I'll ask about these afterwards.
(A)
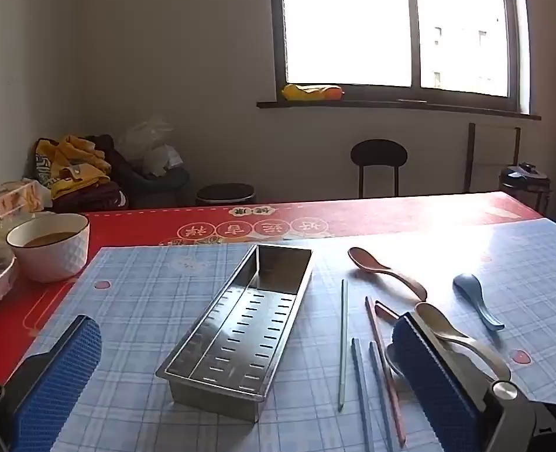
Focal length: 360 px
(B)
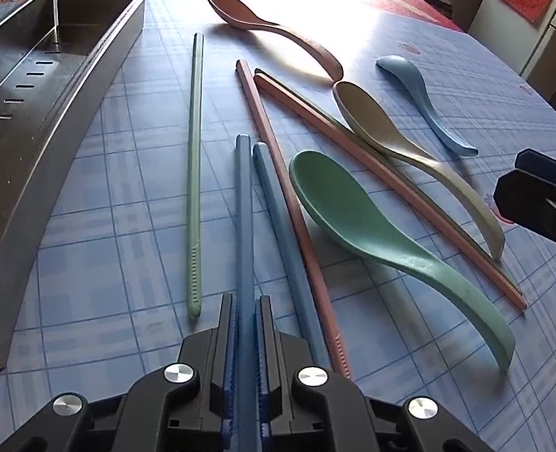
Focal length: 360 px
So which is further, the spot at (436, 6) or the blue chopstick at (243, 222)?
spot at (436, 6)
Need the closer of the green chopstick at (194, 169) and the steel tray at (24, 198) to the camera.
steel tray
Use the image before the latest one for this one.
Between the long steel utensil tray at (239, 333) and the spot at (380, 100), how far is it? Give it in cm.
136.9
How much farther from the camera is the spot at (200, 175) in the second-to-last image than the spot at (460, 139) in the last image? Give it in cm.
124.3
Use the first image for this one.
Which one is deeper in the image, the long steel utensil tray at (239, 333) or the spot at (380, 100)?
spot at (380, 100)
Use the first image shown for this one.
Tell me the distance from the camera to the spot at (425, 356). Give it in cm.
8.6
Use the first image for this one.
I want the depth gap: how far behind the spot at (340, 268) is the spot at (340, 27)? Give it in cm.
93.2
